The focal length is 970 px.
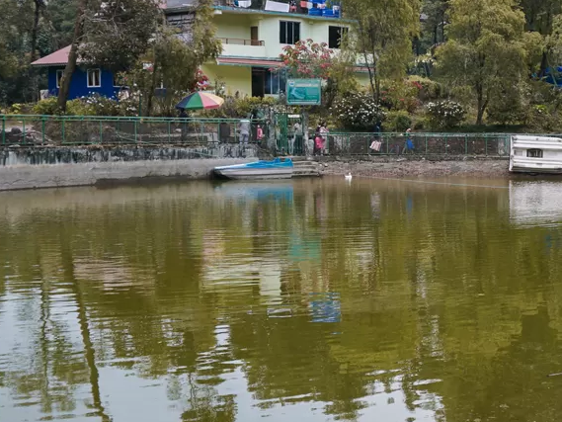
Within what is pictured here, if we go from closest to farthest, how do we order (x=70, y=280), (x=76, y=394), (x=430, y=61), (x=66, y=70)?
(x=76, y=394)
(x=70, y=280)
(x=66, y=70)
(x=430, y=61)

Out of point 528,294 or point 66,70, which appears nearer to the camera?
point 528,294

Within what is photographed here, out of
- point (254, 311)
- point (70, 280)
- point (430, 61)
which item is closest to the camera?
point (254, 311)

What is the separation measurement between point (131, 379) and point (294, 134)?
119 ft

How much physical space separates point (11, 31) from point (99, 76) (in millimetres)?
12723

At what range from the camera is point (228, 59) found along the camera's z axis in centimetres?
5519

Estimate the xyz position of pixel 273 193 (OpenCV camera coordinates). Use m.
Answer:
(-0.25, -0.62, 34.40)

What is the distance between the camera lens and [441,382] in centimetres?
965

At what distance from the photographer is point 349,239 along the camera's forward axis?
68.2 feet

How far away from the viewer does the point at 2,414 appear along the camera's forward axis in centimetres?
904

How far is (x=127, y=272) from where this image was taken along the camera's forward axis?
16.8 metres

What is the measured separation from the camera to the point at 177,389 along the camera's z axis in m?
9.70

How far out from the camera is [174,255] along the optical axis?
1862cm

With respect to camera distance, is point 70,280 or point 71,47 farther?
point 71,47

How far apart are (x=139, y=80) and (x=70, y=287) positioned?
31.2 metres

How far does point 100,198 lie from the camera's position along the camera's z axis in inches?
1299

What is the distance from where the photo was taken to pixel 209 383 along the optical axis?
986cm

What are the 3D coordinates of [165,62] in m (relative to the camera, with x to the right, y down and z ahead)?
(-5.17, -6.71, 44.67)

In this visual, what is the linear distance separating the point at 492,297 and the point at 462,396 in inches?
191

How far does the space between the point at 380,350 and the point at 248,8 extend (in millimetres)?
46545

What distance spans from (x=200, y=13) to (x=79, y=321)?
3657cm

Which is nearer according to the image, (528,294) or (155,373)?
(155,373)

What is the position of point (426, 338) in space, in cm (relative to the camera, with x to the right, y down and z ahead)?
(175, 154, 1150)
